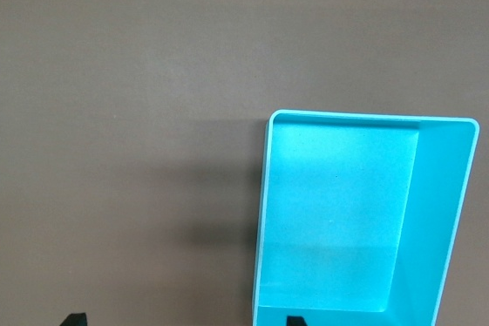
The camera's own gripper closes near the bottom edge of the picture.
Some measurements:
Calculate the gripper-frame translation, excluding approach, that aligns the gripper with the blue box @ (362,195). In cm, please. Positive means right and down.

[24.2, -2.9]

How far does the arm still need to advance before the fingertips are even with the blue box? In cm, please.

35.1

